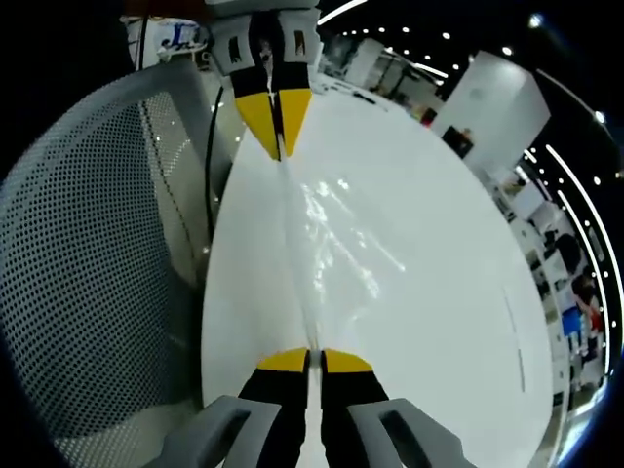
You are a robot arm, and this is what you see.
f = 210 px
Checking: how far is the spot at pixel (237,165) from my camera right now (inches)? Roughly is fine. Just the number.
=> 10
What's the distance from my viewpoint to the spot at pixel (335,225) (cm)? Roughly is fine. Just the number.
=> 24
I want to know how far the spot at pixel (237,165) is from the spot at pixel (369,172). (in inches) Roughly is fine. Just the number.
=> 9
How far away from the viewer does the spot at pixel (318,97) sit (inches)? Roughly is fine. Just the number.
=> 23
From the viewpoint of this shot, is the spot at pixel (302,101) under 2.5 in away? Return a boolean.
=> false
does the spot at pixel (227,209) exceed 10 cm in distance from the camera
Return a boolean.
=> true
